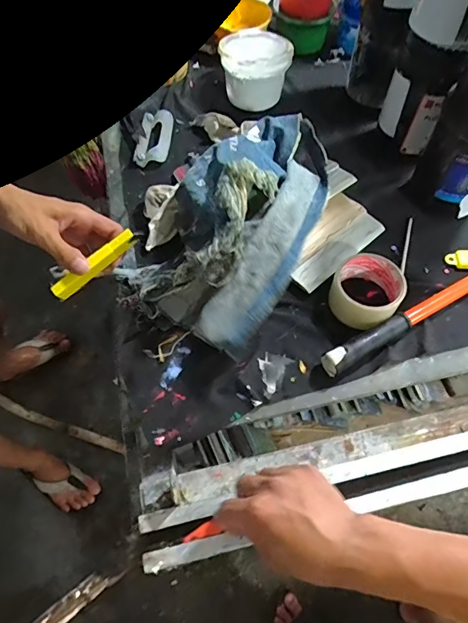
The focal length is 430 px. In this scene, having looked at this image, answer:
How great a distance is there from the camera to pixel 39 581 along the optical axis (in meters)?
1.166

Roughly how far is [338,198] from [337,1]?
497 millimetres

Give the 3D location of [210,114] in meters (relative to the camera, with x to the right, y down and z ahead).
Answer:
(-0.040, -0.332, 0.731)

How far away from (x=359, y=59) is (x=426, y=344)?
0.500m

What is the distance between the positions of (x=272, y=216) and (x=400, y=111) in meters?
0.304

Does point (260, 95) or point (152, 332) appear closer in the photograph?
point (152, 332)

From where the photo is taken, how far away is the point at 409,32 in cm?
59.9

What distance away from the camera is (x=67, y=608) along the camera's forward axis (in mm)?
394

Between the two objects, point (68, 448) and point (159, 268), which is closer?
point (159, 268)

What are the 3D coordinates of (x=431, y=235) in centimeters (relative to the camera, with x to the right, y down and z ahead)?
(30.6, -11.8, 67.2)

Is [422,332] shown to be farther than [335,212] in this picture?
No

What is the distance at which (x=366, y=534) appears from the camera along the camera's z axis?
13.30 inches

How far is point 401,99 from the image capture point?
25.47 inches

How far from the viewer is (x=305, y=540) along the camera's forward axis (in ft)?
1.113

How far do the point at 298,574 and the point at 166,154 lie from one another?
61.2 cm

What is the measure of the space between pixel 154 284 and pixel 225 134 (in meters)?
0.326

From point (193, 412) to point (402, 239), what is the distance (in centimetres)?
39.1

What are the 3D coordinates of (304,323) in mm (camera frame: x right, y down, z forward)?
(92, 16, 566)

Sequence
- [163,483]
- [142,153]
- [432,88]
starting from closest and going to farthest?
1. [163,483]
2. [432,88]
3. [142,153]

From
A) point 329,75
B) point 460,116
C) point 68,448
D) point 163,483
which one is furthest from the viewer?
point 68,448

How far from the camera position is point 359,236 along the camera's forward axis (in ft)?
2.060

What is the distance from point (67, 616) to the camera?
0.393 m

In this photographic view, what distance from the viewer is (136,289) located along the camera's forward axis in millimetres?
569
